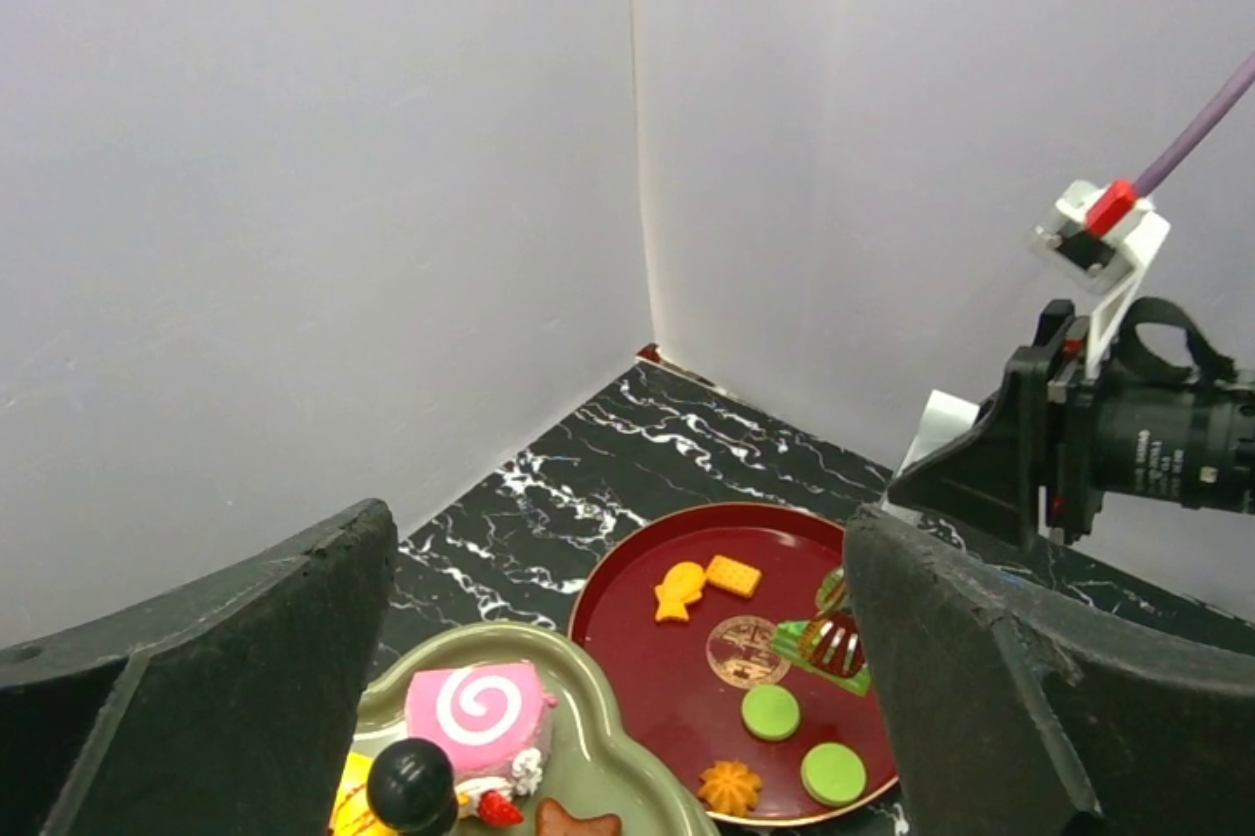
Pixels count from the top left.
<question>How wide does the hand have to open to take the green disc at pixel (769,706) (metres)?</question>
<answer>Best guess: 0.043 m.</answer>
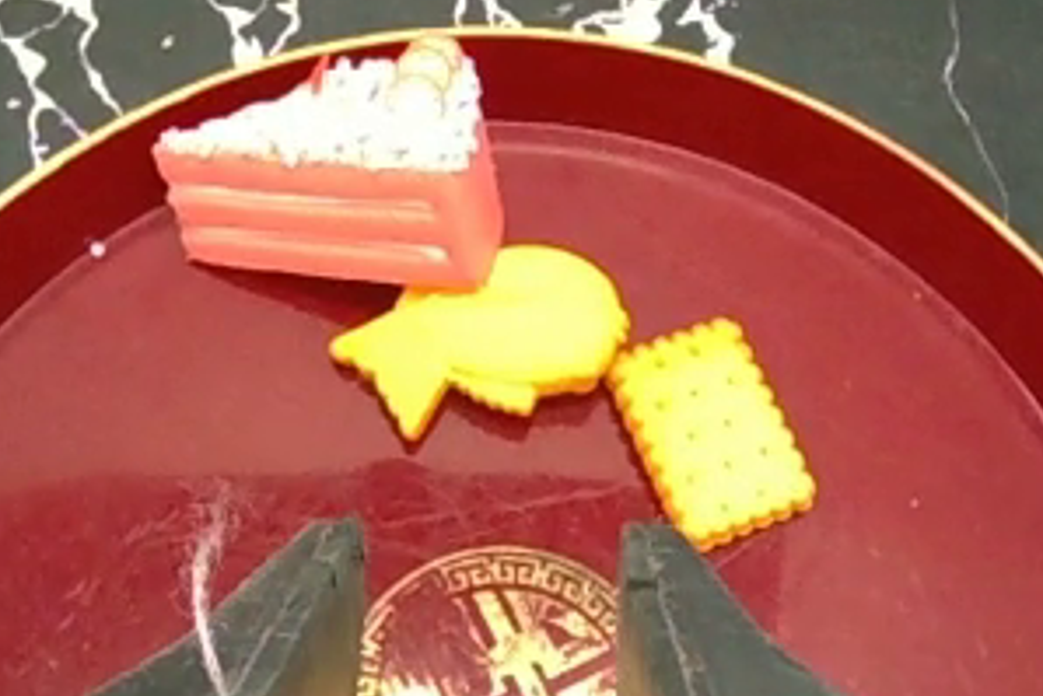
<question>How wide does the hand have to open to take the pink cake slice (metres)?</question>
<answer>Best guess: 0.043 m.</answer>
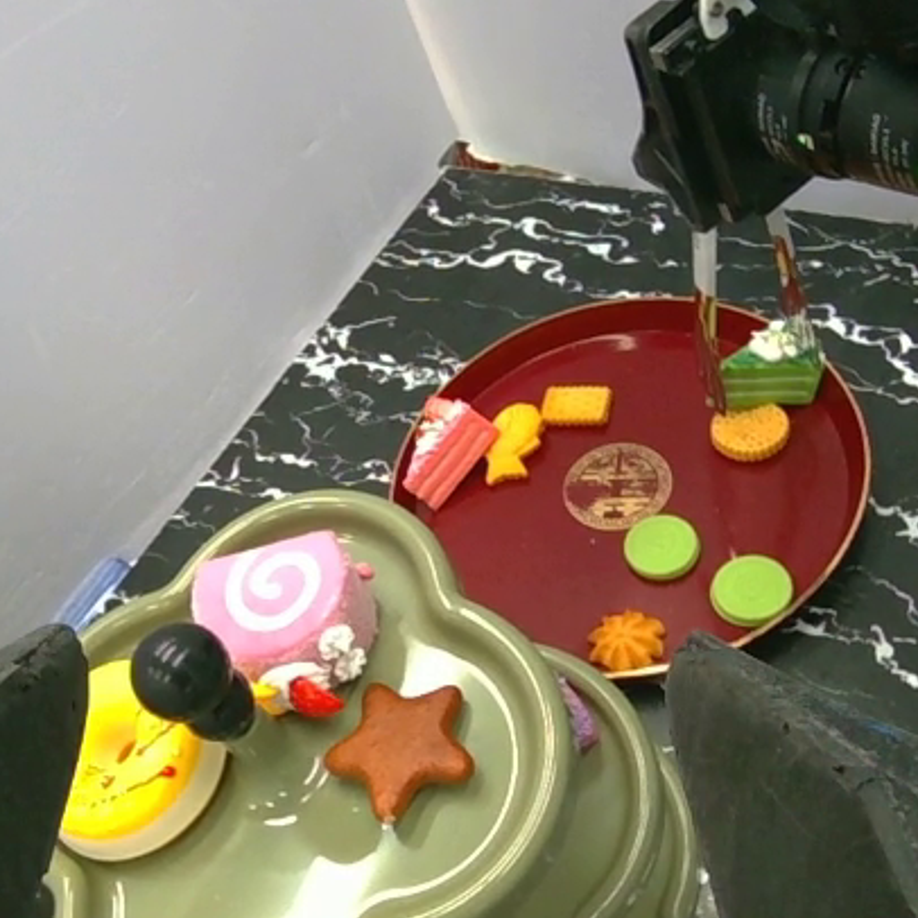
<question>How wide does the hand have to open to take the black knob (metres)?</question>
<answer>Best guess: 0.027 m.</answer>
